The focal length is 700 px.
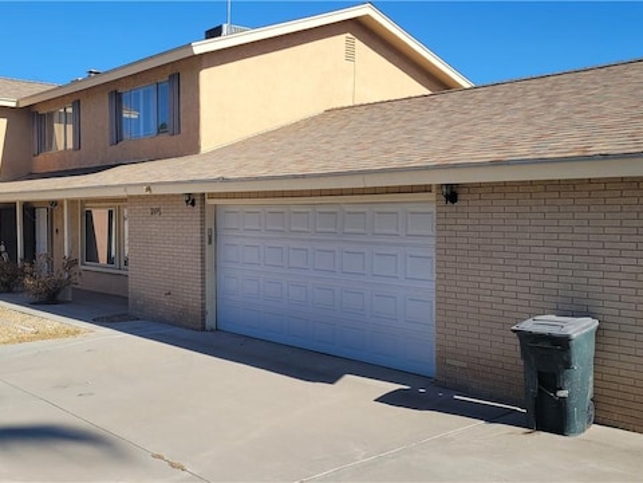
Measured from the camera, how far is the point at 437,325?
840 cm

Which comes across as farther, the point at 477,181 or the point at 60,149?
the point at 60,149

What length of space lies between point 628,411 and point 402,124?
5.97 m

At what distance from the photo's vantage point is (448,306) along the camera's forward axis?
325 inches

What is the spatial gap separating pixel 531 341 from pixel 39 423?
479 cm

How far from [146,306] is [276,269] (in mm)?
3716

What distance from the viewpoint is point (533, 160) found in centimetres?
688

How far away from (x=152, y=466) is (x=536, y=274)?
431 cm

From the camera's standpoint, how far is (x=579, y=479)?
5.49 metres

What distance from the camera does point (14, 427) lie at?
655cm

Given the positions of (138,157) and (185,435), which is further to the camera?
(138,157)

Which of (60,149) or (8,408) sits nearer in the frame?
(8,408)

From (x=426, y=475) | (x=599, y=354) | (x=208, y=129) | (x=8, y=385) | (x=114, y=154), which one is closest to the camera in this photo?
(x=426, y=475)

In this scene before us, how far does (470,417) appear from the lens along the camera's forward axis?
7.14 m

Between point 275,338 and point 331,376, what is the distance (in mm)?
2496

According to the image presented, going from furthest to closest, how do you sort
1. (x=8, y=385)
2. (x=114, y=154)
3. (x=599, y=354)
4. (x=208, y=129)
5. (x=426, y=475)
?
(x=114, y=154) > (x=208, y=129) > (x=8, y=385) > (x=599, y=354) > (x=426, y=475)

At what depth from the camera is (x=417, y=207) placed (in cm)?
903

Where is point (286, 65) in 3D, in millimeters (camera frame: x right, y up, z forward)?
(-795, 3931, 15519)

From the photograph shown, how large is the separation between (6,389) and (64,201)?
9.85 meters

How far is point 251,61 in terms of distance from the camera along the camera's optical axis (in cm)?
1497

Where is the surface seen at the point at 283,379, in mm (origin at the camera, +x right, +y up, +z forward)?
(-481, -1722, 8721)

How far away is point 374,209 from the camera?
9.64 meters

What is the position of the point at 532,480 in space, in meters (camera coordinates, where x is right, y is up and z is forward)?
(1.62, -1.84, 5.46)
